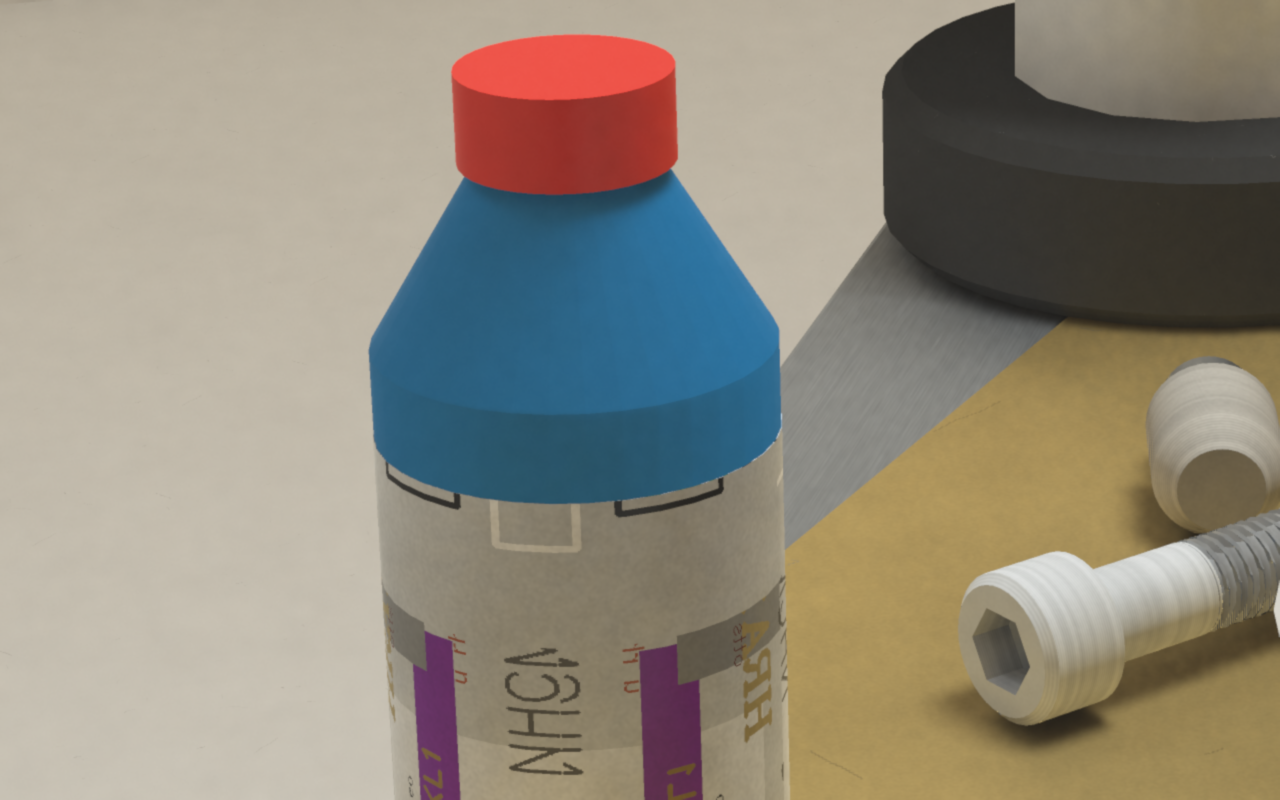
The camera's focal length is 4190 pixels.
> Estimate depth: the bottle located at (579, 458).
55.0 centimeters or so.
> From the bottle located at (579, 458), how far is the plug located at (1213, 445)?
approx 19.4 centimeters
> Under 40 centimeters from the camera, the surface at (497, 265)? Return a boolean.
False
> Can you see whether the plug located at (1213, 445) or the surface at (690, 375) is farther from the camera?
The plug located at (1213, 445).
